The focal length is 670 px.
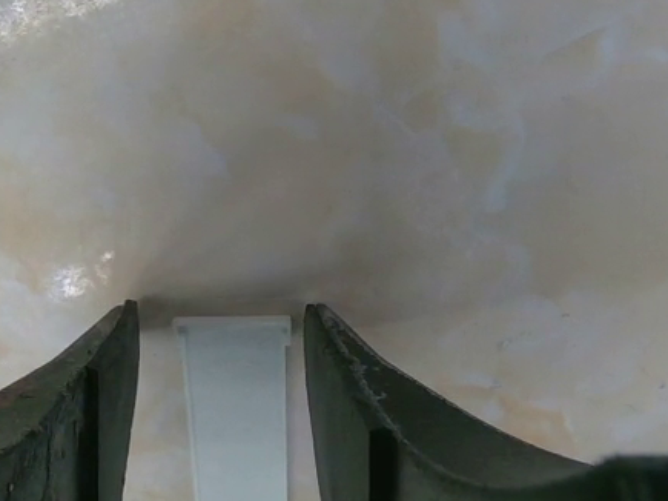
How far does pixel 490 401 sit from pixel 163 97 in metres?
0.105

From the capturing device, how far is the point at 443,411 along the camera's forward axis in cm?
9.4

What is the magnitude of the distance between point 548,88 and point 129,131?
83mm

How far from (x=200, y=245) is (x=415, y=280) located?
0.048 meters

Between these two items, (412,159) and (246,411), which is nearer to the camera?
(412,159)

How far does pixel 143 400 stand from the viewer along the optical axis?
15.7 cm

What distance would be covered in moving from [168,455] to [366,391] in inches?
3.44

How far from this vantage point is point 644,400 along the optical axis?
6.76 inches

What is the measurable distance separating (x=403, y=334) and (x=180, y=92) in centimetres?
7.4

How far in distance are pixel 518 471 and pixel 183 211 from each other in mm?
91

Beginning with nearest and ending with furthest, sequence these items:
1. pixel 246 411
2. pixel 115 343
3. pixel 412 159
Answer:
pixel 115 343, pixel 412 159, pixel 246 411

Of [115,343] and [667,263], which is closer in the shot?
[115,343]

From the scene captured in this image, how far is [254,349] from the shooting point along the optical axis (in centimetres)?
15.5

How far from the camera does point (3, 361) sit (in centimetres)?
14.9

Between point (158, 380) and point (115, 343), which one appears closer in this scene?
point (115, 343)

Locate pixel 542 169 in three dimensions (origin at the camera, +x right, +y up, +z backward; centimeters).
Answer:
(4.2, 1.7, -14.3)

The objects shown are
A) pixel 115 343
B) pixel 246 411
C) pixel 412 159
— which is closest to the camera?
pixel 115 343

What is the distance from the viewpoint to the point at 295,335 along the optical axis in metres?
0.154

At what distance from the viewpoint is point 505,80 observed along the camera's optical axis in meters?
0.134

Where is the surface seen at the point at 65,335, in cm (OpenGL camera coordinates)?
(-6.2, -2.0, -14.8)

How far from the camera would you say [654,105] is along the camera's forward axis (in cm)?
13.9

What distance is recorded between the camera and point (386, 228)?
0.145 m

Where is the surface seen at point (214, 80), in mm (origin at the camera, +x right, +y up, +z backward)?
(-24, 33, -127)
